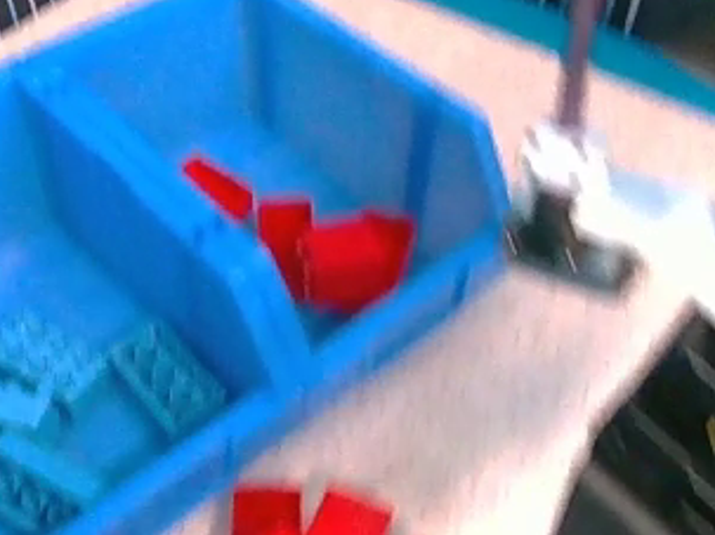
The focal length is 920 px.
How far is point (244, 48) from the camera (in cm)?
59.0
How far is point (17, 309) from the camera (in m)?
0.516
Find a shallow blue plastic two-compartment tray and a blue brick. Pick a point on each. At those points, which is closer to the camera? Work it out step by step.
Shallow blue plastic two-compartment tray: at (27, 189), depth ≈ 53.6 cm
Blue brick: at (159, 366), depth ≈ 46.7 cm
Compare the depths: 46.7 < 53.6
Closer: blue brick
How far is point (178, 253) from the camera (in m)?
0.427
